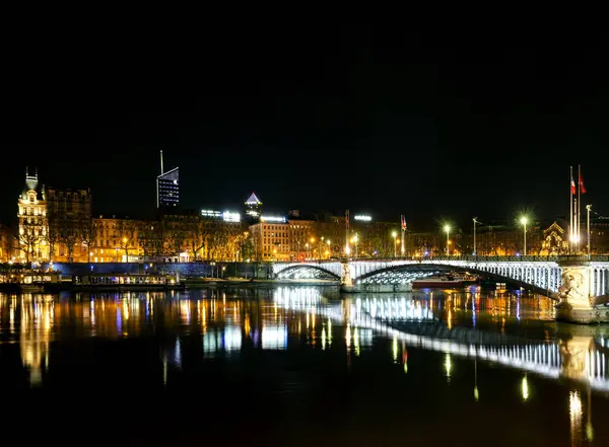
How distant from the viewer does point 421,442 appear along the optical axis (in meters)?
18.2

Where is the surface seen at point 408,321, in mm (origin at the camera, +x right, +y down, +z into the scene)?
(9123, 8633, 51406)

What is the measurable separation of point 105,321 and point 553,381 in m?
36.9

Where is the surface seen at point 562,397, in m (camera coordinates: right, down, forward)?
(10.40, 7.03, 23.59)

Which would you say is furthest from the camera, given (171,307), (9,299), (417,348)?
(9,299)

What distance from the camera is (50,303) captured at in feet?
231

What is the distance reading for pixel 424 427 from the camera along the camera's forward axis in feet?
64.8

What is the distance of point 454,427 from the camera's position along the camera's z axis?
19703 mm

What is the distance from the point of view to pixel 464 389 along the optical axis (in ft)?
81.5

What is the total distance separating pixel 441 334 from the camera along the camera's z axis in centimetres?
4241

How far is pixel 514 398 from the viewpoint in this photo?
2333 cm

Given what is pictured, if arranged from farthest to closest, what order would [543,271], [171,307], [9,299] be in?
[9,299] → [171,307] → [543,271]

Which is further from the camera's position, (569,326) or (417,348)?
(569,326)

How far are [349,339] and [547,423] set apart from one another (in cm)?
2109

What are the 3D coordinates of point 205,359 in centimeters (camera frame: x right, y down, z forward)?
(-538, 740, 3188)

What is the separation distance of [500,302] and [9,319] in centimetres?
5517

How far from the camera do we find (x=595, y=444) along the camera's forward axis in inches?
709

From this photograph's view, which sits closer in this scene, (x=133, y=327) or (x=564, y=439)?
(x=564, y=439)

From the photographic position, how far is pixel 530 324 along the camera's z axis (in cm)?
4750

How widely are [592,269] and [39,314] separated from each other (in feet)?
161

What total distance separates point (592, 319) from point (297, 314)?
26.1m

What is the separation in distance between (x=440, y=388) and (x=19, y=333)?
3117cm

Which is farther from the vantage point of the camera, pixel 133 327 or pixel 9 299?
pixel 9 299
